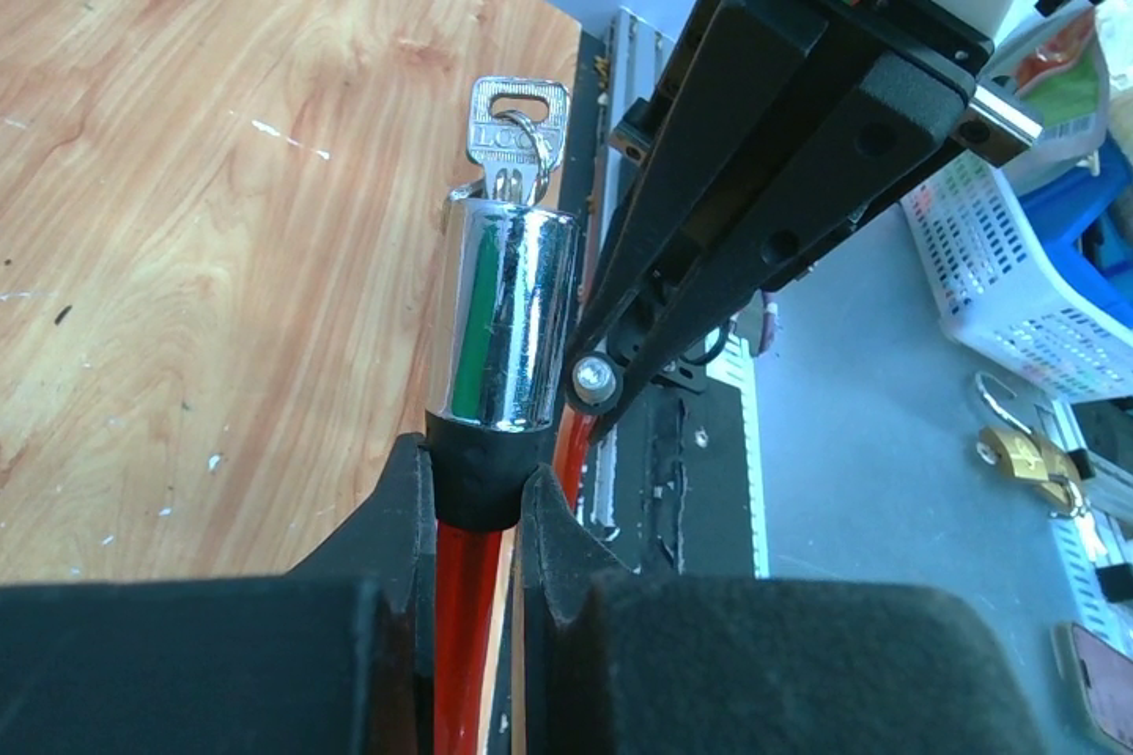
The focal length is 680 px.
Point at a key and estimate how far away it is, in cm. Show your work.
Location: (504, 148)
Endpoints: (469, 136), (561, 144)
Size in pixels = sqrt((561 - 469)**2 + (144 - 136)**2) = 92 px
True size ~ 1.7 cm
Distance = focal length * true size / size in pixels = 680 * 1.7 / 92 = 12.6 cm
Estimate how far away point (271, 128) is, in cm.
36.4
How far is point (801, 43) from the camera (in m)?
0.138
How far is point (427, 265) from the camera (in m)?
0.371
